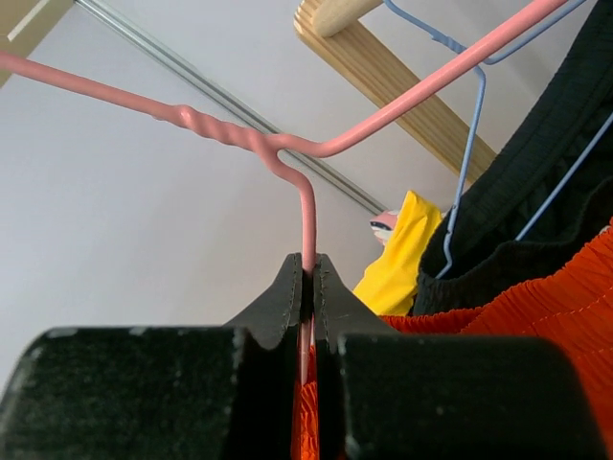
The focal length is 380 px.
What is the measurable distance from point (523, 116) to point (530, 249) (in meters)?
0.40

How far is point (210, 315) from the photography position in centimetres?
83.9

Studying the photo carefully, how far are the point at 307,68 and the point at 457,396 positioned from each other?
0.72m

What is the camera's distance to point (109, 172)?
0.77 meters

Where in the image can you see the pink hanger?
(306, 206)

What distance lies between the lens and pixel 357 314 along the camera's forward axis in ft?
0.31

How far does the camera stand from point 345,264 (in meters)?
1.02

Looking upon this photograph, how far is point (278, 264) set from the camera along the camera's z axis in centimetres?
92.9

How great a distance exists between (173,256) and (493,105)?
671 mm

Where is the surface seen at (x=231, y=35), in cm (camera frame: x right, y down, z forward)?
(-14.1, -36.8, 67.8)

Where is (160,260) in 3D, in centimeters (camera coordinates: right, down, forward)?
(-31.5, 4.7, 80.1)

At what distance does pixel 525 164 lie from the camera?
285mm

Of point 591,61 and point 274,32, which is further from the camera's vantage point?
point 274,32

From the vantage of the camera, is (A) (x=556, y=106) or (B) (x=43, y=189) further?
(B) (x=43, y=189)

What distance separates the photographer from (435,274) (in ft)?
0.95

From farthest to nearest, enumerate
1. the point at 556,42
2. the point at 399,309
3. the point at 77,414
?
the point at 399,309 → the point at 556,42 → the point at 77,414

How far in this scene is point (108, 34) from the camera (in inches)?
30.56

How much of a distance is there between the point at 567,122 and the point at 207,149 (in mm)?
735
